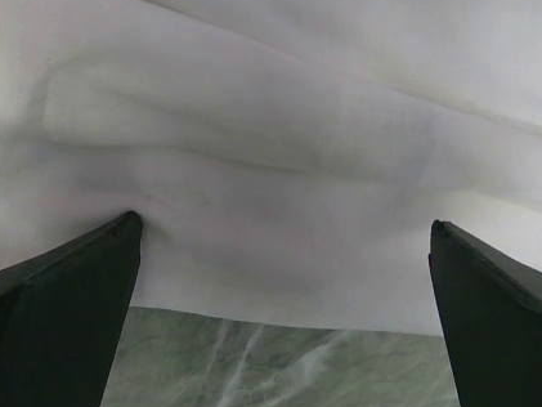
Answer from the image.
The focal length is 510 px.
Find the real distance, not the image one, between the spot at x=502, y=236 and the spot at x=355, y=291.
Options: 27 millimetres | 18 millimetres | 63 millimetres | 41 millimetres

63 millimetres

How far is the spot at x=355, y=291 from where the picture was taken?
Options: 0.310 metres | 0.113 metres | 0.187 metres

0.187 metres

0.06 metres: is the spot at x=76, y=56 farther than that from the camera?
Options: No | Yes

Yes

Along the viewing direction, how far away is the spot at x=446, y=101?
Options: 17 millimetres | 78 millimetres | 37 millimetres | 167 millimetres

167 millimetres

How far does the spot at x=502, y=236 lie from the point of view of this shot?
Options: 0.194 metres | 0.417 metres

0.194 metres

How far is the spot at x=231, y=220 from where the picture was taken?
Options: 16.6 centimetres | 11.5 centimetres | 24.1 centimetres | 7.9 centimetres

16.6 centimetres

